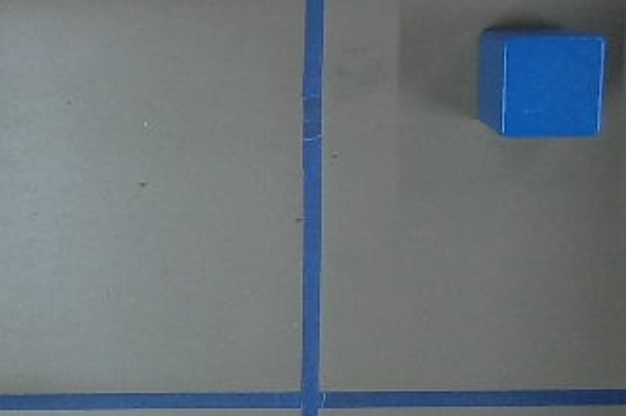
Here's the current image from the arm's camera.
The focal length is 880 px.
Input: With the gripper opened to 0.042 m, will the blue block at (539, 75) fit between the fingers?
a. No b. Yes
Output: a.
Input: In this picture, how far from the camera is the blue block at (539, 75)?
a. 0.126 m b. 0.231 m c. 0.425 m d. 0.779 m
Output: c.
